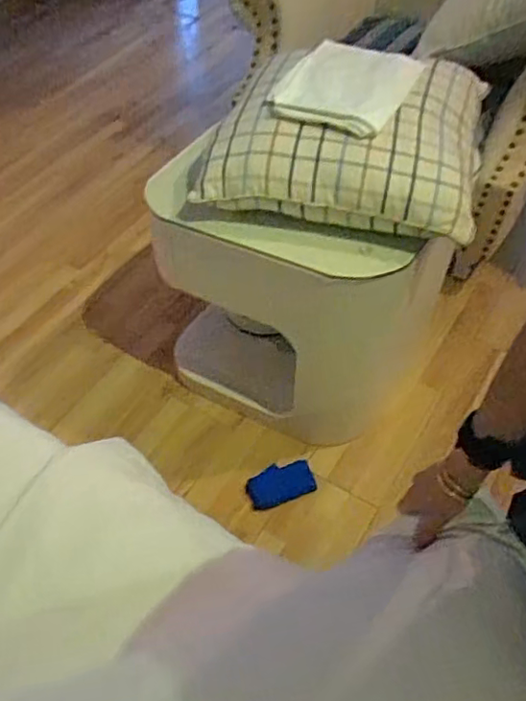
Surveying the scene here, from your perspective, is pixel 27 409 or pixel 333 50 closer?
pixel 333 50

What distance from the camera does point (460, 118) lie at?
1131mm

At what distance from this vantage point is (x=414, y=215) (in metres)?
1.018

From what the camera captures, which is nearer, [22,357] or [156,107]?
[22,357]

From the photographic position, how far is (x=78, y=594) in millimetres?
706

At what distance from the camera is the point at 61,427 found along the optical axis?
140.5 centimetres

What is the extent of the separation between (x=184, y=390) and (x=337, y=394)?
409mm

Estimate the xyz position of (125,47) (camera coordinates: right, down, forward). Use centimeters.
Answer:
(-59.0, -128.3, 264.0)

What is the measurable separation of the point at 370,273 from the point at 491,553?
23.11 inches

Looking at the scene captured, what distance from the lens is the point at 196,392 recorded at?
60.26 inches

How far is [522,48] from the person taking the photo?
1.456 metres

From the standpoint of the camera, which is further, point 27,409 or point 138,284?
point 138,284

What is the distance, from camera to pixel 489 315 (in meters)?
1.716

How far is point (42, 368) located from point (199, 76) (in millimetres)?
1590

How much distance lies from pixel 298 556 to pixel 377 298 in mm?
698

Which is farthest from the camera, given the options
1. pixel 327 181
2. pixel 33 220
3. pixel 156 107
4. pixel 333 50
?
pixel 156 107

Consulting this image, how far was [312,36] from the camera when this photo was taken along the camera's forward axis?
79.13 inches

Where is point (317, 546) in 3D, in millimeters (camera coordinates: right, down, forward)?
(120, 434, 1296)

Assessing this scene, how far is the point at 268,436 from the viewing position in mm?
1457

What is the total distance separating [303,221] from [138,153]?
5.045ft

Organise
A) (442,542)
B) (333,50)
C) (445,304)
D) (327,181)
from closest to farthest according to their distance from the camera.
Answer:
1. (442,542)
2. (327,181)
3. (333,50)
4. (445,304)

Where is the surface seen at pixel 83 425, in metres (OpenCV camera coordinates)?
(-0.439, 0.184, 1.436)

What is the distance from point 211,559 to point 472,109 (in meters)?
0.940
